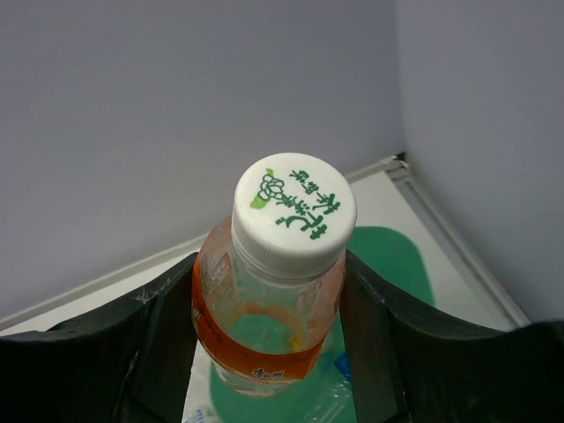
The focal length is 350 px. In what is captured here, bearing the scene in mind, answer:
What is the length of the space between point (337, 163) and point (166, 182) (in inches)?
14.37

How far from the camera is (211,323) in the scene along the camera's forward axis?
0.374 feet

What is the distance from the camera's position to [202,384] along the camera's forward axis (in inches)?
23.02

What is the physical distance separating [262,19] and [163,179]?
1.133 ft

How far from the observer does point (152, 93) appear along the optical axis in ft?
1.85

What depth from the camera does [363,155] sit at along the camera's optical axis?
2.540ft

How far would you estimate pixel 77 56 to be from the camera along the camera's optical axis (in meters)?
0.49

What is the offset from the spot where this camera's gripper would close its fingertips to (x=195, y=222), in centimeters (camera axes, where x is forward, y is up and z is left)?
(64.1, 0.0, 19.5)

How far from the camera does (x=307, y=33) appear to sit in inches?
21.93

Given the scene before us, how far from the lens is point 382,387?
0.261ft

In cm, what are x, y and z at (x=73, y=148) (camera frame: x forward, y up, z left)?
(59.3, 11.3, 36.1)

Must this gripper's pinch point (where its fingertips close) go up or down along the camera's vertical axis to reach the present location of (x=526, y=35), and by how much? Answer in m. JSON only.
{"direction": "up", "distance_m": 0.191}

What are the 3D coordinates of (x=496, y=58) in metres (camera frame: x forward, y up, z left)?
(0.382, 0.173, -0.237)

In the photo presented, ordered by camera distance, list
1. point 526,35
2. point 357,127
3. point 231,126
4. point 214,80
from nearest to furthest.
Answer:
point 526,35, point 214,80, point 231,126, point 357,127

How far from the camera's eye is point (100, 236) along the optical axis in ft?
2.45

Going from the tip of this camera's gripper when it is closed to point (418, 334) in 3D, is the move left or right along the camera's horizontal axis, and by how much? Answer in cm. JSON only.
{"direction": "right", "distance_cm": 3.0}

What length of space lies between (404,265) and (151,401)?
1.051 feet

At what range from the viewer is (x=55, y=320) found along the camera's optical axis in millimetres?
785

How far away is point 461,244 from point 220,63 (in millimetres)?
520

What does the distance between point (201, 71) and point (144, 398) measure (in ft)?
1.83

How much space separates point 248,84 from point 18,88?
1.128 ft

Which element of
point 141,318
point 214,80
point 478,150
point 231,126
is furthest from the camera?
point 231,126

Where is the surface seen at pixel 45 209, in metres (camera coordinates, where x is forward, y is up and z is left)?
(0.664, 0.009, 0.459)

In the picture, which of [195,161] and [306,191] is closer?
[306,191]

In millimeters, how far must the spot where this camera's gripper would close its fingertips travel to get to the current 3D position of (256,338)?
44

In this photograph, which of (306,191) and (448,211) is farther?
(448,211)

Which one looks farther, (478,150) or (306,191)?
(478,150)
